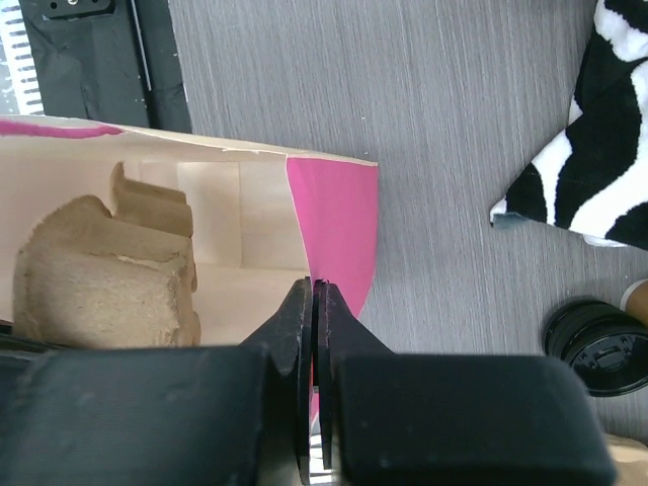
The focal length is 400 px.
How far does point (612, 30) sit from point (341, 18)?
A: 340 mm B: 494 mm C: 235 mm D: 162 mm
C
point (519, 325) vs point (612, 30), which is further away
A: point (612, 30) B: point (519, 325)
B
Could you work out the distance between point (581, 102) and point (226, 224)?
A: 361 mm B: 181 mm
A
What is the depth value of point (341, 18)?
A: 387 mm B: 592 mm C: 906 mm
A
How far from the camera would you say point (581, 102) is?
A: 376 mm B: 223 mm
A
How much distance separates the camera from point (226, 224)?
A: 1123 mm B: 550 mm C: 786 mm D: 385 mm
D
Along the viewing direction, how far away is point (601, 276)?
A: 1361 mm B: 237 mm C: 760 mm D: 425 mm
D
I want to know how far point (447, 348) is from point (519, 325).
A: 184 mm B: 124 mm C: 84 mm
C
